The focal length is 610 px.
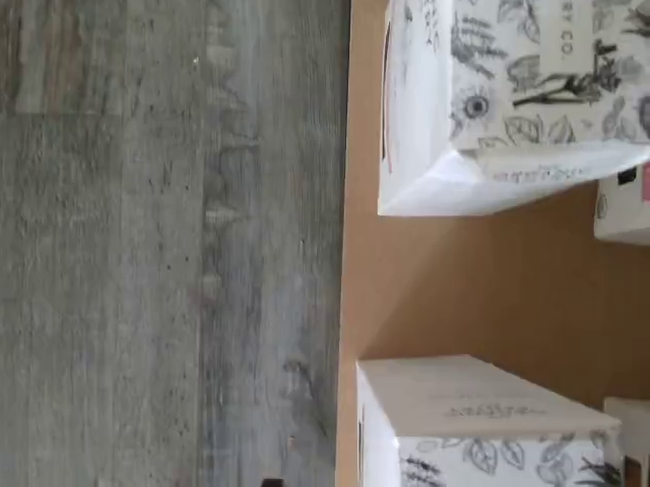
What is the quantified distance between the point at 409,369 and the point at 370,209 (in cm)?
10.1

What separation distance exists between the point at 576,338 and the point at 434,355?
0.082m

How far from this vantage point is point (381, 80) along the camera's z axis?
35.6 centimetres

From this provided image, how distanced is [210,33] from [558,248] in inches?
10.63

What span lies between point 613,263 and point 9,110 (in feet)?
1.301

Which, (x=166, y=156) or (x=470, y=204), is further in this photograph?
(x=166, y=156)

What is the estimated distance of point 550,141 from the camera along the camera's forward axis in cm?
16.9

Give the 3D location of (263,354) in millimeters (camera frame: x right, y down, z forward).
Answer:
(-48, 69, 419)

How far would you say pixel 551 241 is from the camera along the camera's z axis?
0.356 meters

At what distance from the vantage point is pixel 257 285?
0.421 metres

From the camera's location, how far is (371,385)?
0.260 m

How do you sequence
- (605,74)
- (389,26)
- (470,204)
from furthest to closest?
(389,26), (470,204), (605,74)

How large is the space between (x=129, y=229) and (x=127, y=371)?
95 millimetres

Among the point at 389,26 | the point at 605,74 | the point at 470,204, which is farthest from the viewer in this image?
the point at 389,26

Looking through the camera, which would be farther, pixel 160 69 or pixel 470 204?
pixel 160 69

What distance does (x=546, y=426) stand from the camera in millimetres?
169

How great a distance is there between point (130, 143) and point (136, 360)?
5.78 inches

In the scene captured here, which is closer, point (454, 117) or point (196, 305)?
point (454, 117)

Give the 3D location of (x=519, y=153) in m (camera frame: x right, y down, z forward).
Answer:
(0.052, -0.028, 0.172)

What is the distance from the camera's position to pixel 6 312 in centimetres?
40.9

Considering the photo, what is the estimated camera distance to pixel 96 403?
1.347ft

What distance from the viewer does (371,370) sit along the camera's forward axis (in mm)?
306

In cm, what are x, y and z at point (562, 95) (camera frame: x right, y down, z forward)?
(6.3, -4.4, 17.0)
